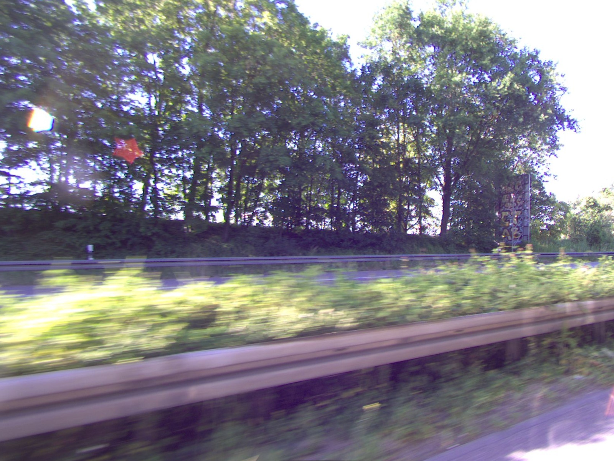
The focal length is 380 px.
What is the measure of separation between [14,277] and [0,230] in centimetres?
552

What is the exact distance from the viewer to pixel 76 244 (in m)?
17.3

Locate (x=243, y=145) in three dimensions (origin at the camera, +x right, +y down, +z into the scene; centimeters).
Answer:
(-292, -378, 1756)

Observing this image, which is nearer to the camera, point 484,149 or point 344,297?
point 344,297

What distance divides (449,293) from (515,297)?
780mm

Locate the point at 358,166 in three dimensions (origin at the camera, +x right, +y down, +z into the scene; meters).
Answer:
(3.18, -3.80, 23.20)

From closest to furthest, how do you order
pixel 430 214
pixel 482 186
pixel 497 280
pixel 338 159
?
pixel 497 280
pixel 338 159
pixel 482 186
pixel 430 214

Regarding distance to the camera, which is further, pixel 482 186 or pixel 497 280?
pixel 482 186

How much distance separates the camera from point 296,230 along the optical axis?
24669mm

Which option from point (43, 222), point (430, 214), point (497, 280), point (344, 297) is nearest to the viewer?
point (344, 297)

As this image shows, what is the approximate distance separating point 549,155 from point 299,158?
95.2ft

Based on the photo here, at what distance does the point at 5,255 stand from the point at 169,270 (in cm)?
686

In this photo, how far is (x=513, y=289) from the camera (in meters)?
3.96

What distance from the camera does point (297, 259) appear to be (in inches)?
716

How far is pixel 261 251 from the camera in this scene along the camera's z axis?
66.0 ft

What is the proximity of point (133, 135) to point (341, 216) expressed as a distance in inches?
474

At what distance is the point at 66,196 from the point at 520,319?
18410 mm

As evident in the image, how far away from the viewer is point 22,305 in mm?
9087

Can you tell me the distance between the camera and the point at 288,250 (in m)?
20.9

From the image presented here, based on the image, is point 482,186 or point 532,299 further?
point 482,186

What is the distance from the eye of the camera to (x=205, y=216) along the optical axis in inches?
905

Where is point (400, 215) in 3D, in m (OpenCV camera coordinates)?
(6.32, -1.00, 25.29)

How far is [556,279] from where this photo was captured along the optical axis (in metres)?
4.52
